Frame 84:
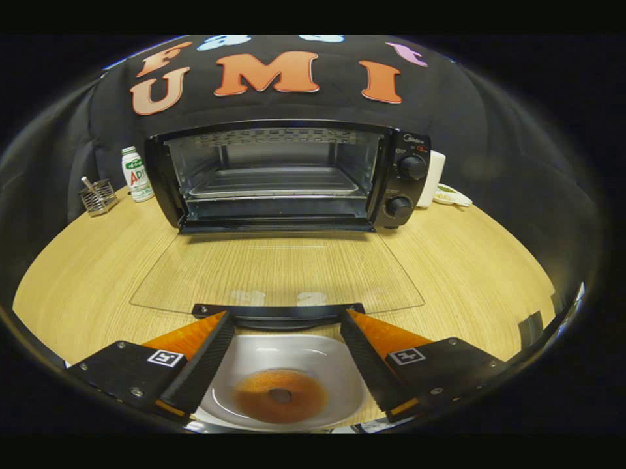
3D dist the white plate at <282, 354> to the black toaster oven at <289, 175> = 31.8 centimetres
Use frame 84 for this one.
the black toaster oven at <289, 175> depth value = 36.2 centimetres
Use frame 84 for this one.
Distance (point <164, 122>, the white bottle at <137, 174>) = 48.9 centimetres
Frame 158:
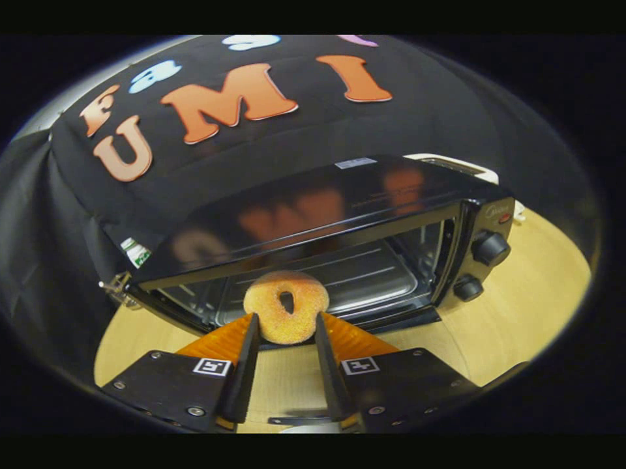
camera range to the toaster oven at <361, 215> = 14.8 centimetres
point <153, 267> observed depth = 17.1 centimetres
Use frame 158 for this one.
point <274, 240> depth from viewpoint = 15.2 centimetres
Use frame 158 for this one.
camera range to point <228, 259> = 14.3 centimetres
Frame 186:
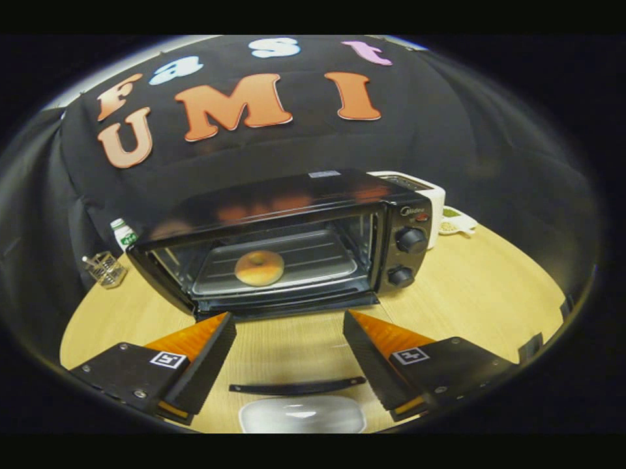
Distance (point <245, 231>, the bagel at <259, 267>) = 8.5 centimetres
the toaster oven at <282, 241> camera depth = 39.3 centimetres
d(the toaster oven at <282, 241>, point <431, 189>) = 33.4 centimetres
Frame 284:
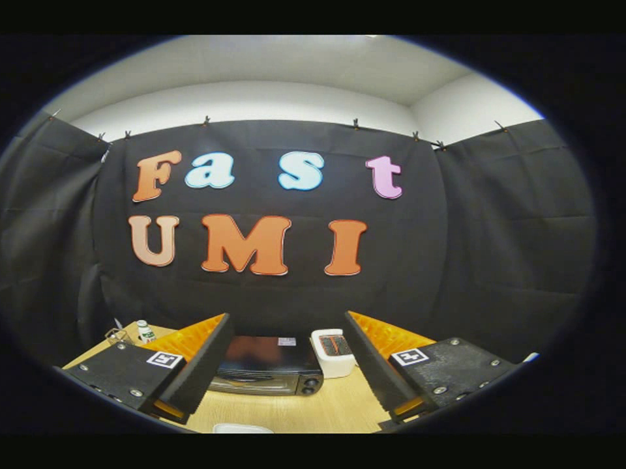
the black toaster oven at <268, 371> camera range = 43.5 centimetres
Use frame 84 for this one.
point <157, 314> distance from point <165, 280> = 5.5 centimetres
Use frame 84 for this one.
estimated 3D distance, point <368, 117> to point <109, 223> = 95.9 centimetres
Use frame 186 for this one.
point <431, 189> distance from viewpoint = 39.7 centimetres
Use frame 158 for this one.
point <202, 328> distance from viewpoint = 21.3 centimetres
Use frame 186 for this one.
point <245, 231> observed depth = 21.2 centimetres
